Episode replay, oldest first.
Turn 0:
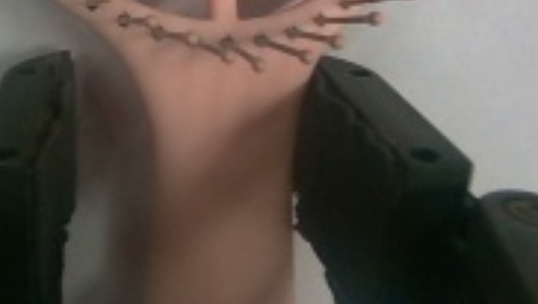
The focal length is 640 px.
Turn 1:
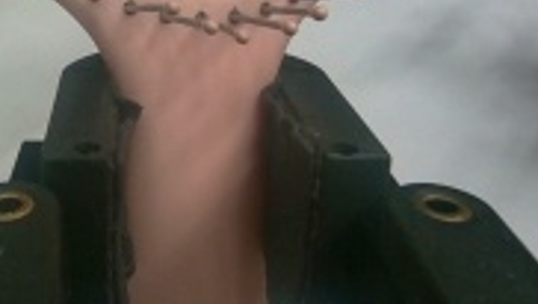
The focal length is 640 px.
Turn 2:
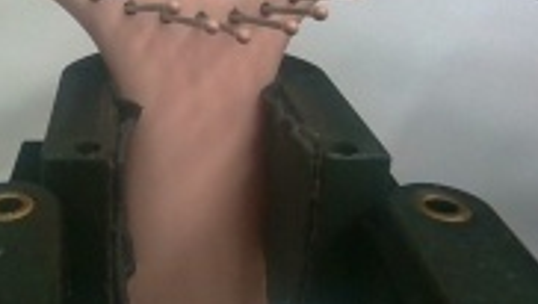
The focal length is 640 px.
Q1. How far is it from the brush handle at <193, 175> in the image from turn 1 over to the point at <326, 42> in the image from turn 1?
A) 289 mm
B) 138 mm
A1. A)

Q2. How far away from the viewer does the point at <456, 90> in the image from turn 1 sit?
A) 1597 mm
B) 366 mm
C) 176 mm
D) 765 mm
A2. B)

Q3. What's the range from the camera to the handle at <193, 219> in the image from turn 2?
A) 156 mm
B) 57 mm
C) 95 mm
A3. C)

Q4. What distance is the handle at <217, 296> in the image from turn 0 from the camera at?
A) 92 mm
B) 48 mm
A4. A)

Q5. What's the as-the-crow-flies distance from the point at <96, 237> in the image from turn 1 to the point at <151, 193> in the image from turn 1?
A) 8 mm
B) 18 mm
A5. B)

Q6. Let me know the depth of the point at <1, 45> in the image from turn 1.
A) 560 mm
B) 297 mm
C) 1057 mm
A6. B)

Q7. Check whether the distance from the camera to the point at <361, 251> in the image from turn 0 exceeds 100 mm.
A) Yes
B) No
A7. B)

